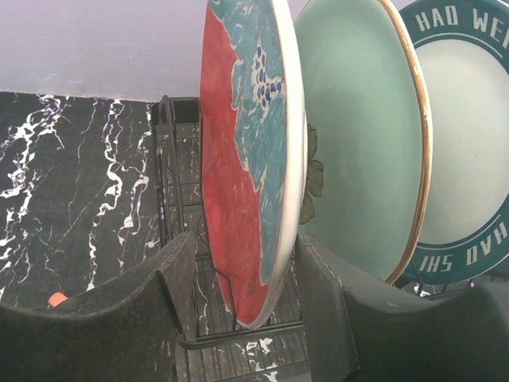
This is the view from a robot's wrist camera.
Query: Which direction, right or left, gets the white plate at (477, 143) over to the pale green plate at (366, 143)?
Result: Left
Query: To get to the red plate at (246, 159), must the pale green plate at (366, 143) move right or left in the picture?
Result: Left
